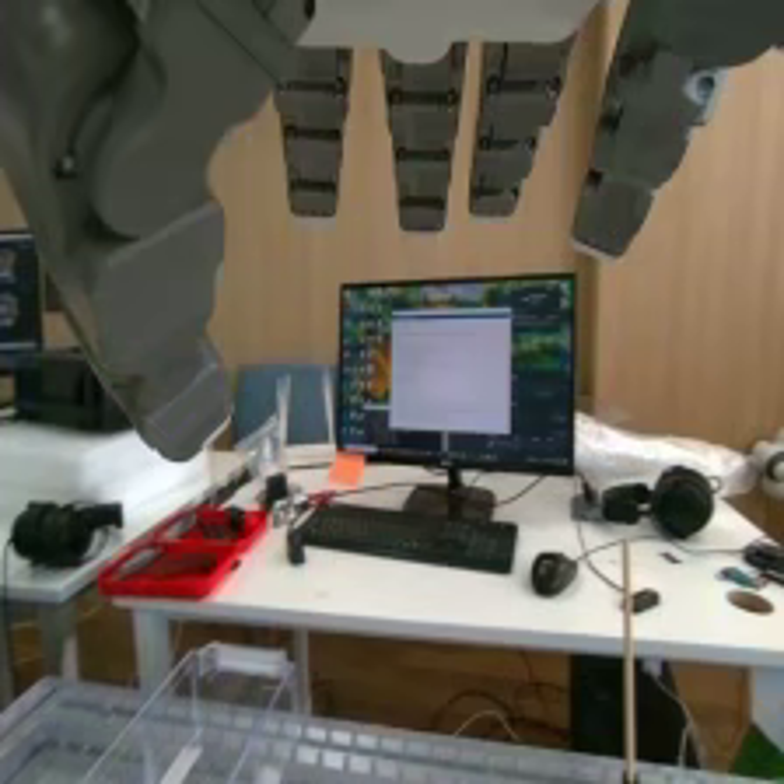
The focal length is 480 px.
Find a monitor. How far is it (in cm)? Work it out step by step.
Location: (446, 372)
Edges: (341, 381), (572, 381)
Size in pixels = 572 - 341 = 231 px
Actual size ≈ 52.4 cm
Depth = focal length · actual size / size in pixels = 480 · 52.4 / 231 = 108.9 cm
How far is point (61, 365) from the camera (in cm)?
121.8
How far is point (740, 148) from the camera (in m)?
2.27
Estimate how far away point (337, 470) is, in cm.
112.3
